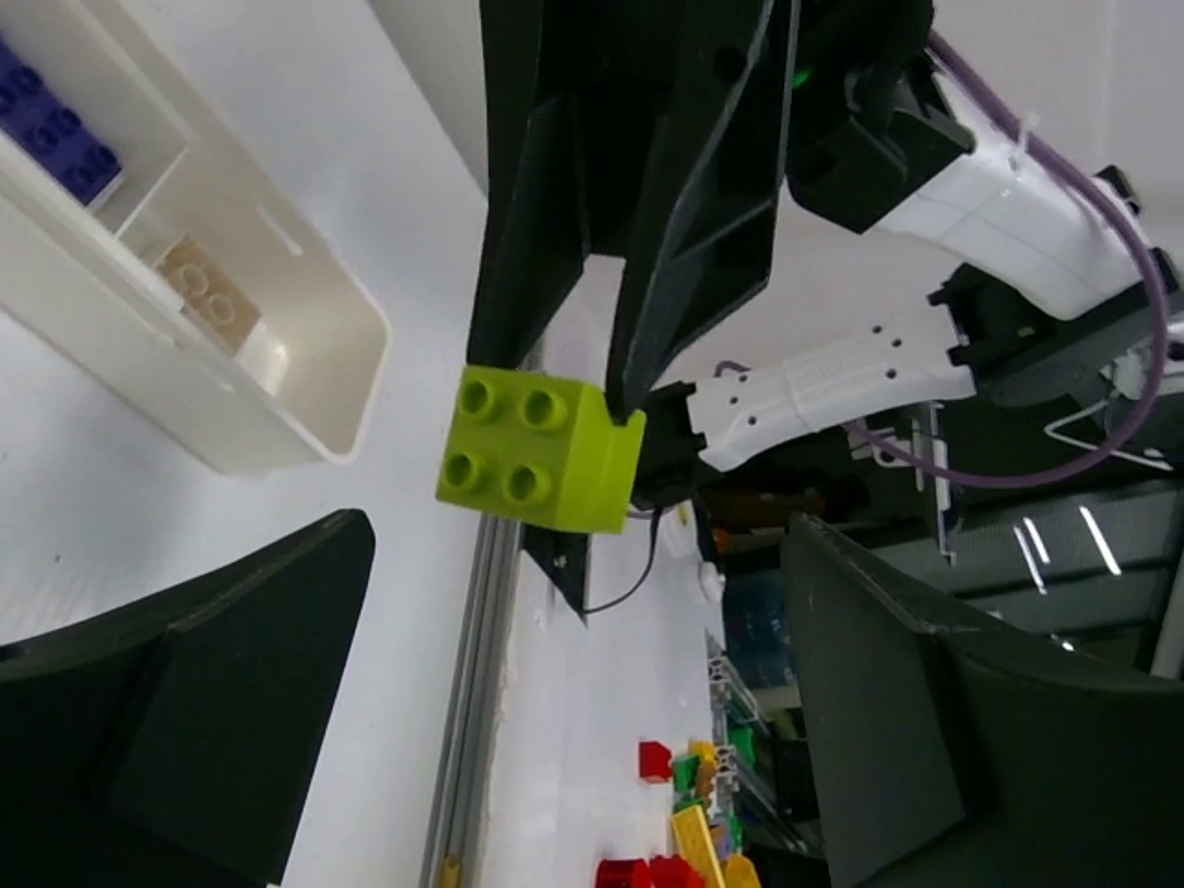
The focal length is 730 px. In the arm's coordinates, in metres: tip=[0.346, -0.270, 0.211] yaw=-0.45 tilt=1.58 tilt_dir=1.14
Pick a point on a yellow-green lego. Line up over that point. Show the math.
Yellow-green lego: at (537, 454)
Spot straight below the gripper: (557, 533)
Offset right in the picture ≈ -0.009 m
Offset up in the picture ≈ 0.016 m
Picture right, in the arm's axes = (cos(yaw), sin(yaw)) = (cos(-0.45), sin(-0.45)) = (0.900, -0.435)
Picture up, in the arm's axes = (-sin(yaw), cos(yaw)) = (0.435, 0.900)
Move = offset right · picture right + offset up · picture up = -0.009 · (0.900, -0.435) + 0.016 · (0.435, 0.900) = (-0.001, 0.018) m
Goal = tip + move = (0.346, -0.270) + (-0.001, 0.018) = (0.345, -0.252) m
Distance to move = √((-0.001)² + 0.018²) = 0.018 m
Lined up to begin with (within 0.02 m)? 0.018 < 0.02, so yes
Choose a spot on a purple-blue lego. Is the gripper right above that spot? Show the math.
Purple-blue lego: at (34, 119)
Spot straight below the gripper: (557, 533)
Offset right in the picture ≈ -0.093 m
Offset up in the picture ≈ 0.178 m
Picture right, in the arm's axes = (cos(yaw), sin(yaw)) = (cos(-0.45), sin(-0.45)) = (0.900, -0.435)
Picture up, in the arm's axes = (-sin(yaw), cos(yaw)) = (0.435, 0.900)
Move = offset right · picture right + offset up · picture up = -0.093 · (0.900, -0.435) + 0.178 · (0.435, 0.900) = (-0.006, 0.201) m
Goal = tip + move = (0.346, -0.270) + (-0.006, 0.201) = (0.340, -0.069) m
Distance to move = √((-0.006)² + 0.201²) = 0.201 m
Lined up (within 0.02 m)? 0.201 ≥ 0.02, so no
